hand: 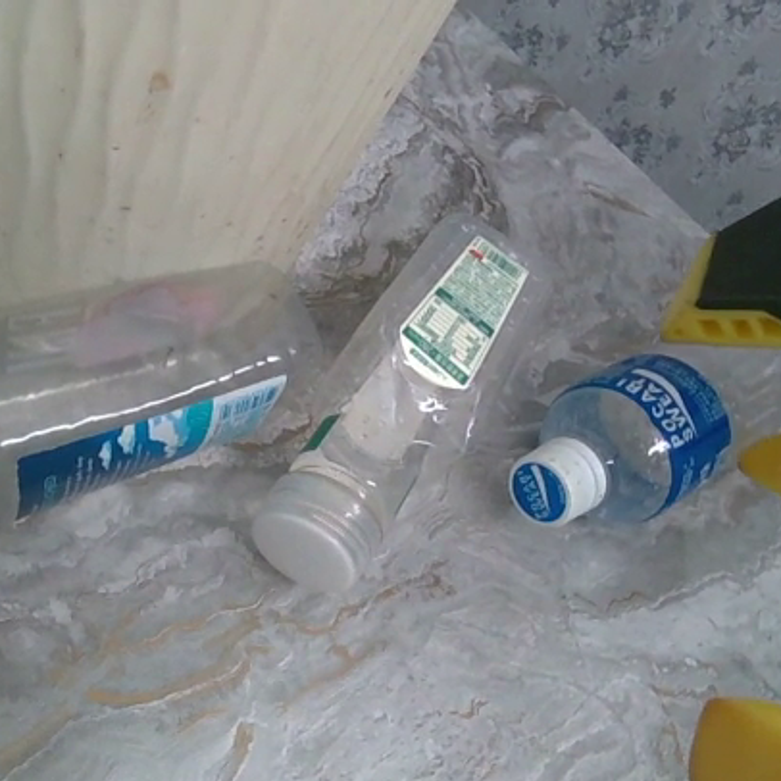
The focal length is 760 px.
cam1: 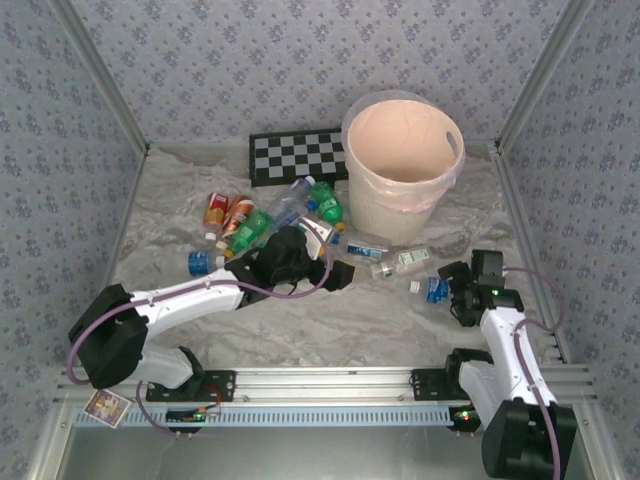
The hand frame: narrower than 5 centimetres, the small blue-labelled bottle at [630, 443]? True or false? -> False
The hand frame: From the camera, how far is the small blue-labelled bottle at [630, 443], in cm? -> Around 29.2 centimetres
